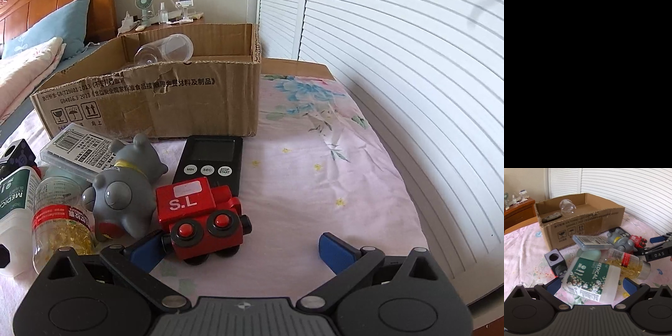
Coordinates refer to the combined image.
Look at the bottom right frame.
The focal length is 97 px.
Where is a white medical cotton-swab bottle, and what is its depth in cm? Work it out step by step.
Pixel: (592, 276)
Opposite edges: (565, 273), (617, 286)
Apparent size = sqrt((617 - 565)**2 + (286 - 273)**2) = 54 px
Actual size ~ 8.2 cm
Distance from the camera = focal length * actual size / apparent size = 97 * 8.2 / 54 = 14.7 cm
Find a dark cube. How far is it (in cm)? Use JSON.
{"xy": [555, 262], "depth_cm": 15.1}
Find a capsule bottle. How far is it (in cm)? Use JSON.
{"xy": [627, 264], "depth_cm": 16.8}
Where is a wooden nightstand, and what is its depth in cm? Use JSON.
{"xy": [515, 212], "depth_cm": 68.9}
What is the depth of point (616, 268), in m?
0.157
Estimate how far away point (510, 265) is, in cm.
18.7
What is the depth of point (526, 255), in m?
0.214
